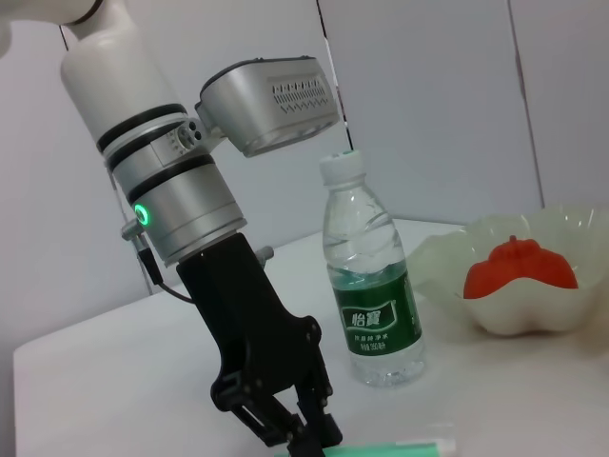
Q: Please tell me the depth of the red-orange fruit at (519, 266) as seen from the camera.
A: About 45.4 cm.
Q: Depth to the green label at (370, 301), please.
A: 41.9 cm from the camera.
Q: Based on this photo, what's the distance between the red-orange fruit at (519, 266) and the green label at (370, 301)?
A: About 12.7 cm, straight-line.
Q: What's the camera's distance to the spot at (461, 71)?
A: I'd say 71.9 cm.
